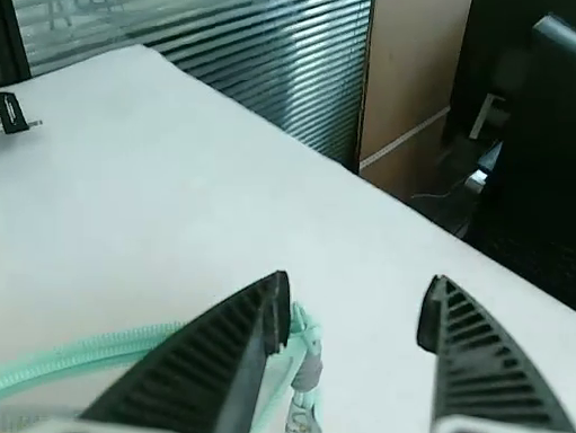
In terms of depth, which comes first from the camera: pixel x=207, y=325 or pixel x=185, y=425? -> Should be pixel x=185, y=425.
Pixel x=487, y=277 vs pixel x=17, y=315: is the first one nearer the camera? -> no
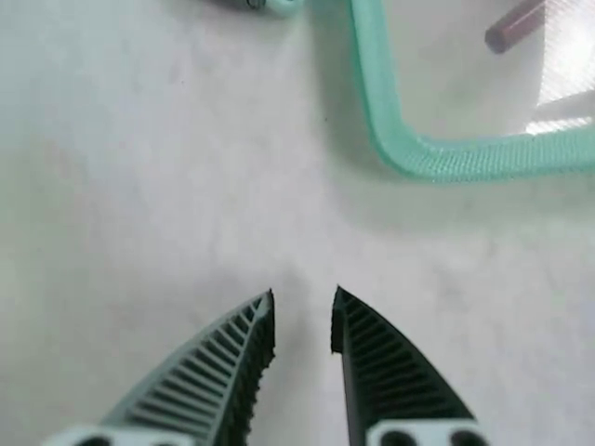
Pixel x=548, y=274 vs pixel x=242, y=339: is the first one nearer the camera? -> no
